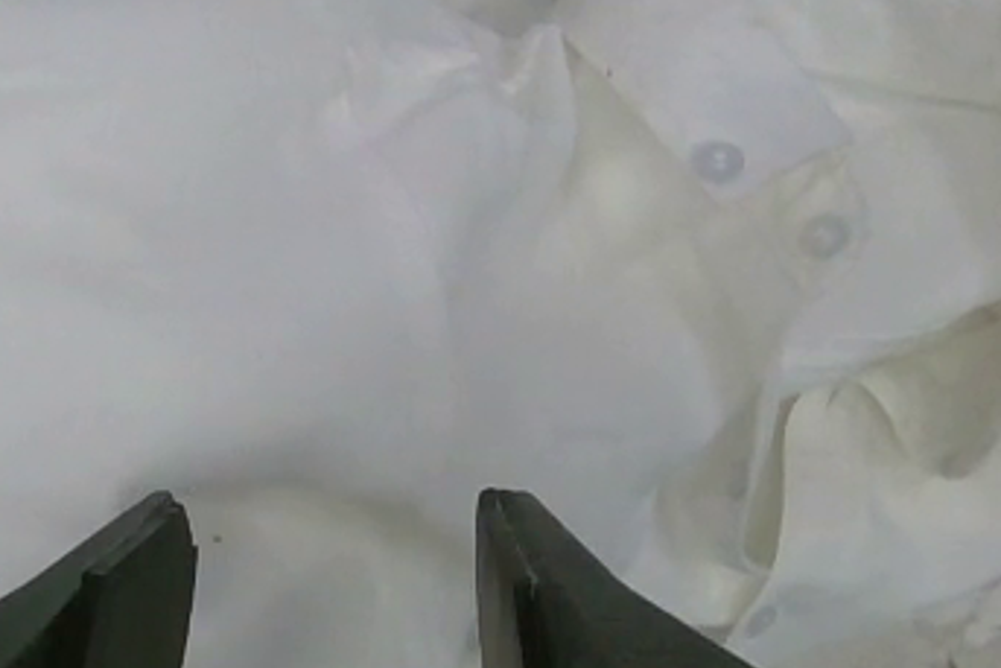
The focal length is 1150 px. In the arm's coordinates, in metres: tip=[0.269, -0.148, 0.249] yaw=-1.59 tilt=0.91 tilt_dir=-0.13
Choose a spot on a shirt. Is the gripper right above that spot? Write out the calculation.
Shirt: pixel (205, 179)
Spot straight below the gripper: (304, 489)
Offset right in the image ≈ -0.017 m
Offset up in the image ≈ 0.054 m
Image right, in the arm's axes = (cos(yaw), sin(yaw)) = (cos(-1.59), sin(-1.59)) = (-0.019, -1.000)
Image up, in the arm's axes = (-sin(yaw), cos(yaw)) = (1.000, -0.019)
Move = offset right * image right + offset up * image up = -0.017 * (-0.019, -1.000) + 0.054 * (1.000, -0.019) = (0.054, 0.016) m
New position = tip + move = (0.269, -0.148) + (0.054, 0.016) = (0.323, -0.132) m
Distance to move = sqrt(0.054^2 + 0.016^2) = 0.056 m
Lined up (within 0.02 m)? 0.056 >= 0.02, so no
